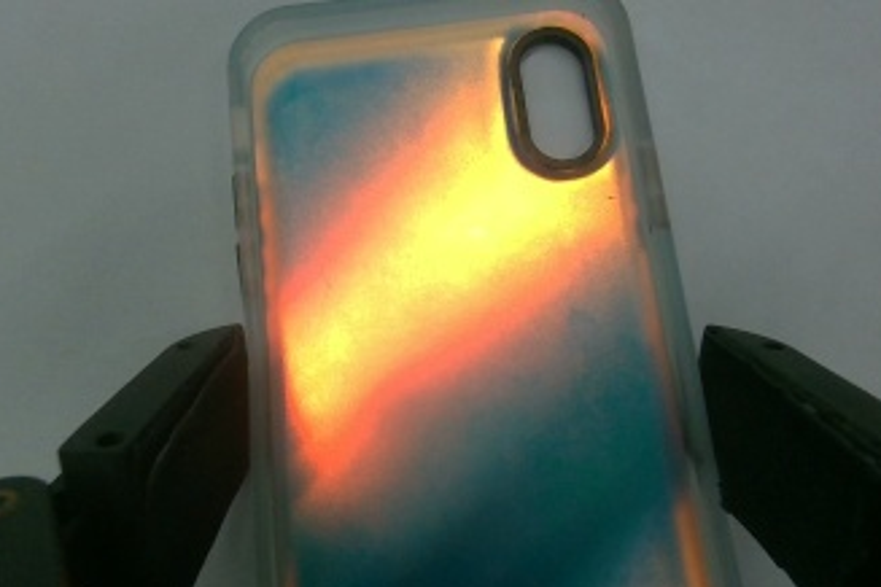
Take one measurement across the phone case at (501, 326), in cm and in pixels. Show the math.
True span ~ 7.1 cm
Opposite edges: (252, 349), (684, 310)
Span in pixels = sqrt((684 - 252)**2 + (349 - 310)**2) = 434 px
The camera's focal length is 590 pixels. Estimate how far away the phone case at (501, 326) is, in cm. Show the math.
Depth = focal length * true span / span in pixels = 590 * 7.1 / 434 = 9.7 cm
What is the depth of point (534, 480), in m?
0.087
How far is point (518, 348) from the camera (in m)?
0.091
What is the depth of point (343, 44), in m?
0.103
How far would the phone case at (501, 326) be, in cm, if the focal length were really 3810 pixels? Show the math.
Depth = focal length * true span / span in pixels = 3810 * 7.1 / 434 = 62.3 cm
